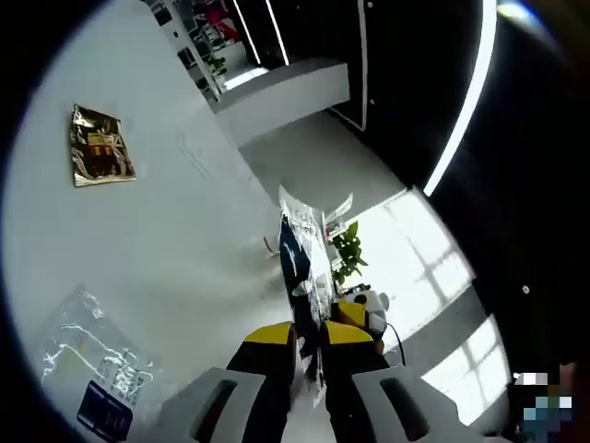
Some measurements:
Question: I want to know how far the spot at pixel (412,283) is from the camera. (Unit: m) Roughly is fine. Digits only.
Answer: 2.19

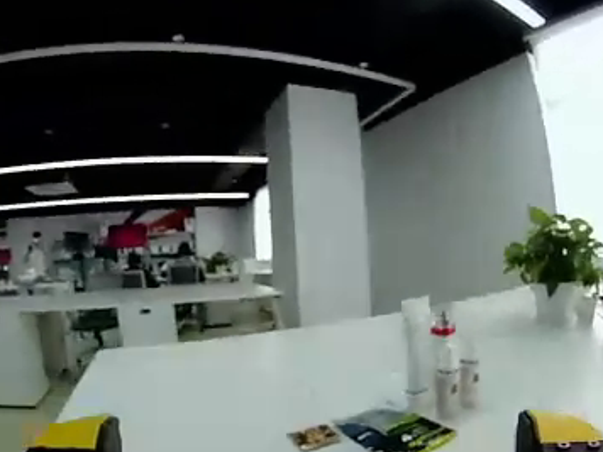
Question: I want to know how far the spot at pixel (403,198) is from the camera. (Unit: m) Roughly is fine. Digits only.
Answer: 3.49

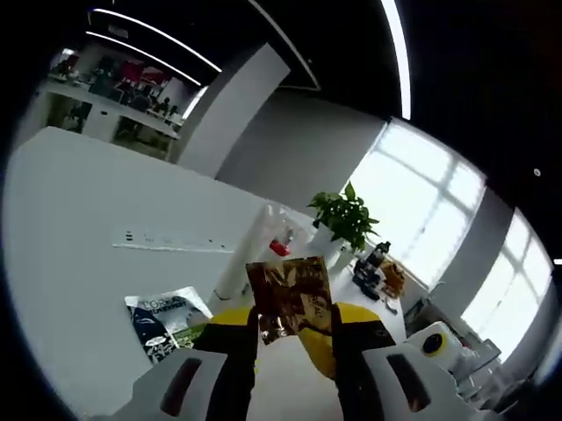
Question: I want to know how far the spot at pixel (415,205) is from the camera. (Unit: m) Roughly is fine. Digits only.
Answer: 1.94

